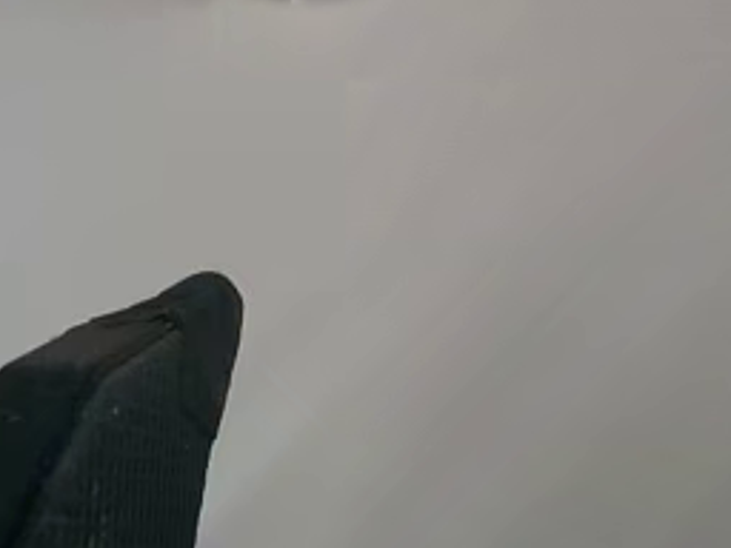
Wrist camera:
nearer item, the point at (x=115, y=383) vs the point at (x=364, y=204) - The point at (x=115, y=383).
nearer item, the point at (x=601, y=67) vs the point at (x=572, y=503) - The point at (x=572, y=503).
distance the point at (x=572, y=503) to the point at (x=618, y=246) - 56 millimeters.
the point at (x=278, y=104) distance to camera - 253 millimeters.
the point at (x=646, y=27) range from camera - 256 millimeters.
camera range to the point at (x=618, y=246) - 224 millimeters.
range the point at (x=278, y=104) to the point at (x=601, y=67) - 73 millimeters.
